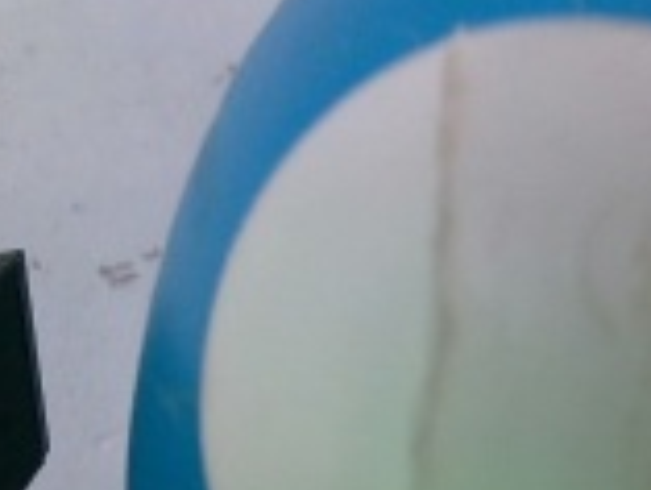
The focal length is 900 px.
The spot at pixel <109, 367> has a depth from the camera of 8.8 inches.
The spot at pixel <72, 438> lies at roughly 8.6 inches from the camera.
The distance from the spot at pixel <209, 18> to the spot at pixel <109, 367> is 3.7 inches.
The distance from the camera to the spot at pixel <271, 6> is 9.6 inches.
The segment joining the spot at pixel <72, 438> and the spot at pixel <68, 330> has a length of 1.0 inches.
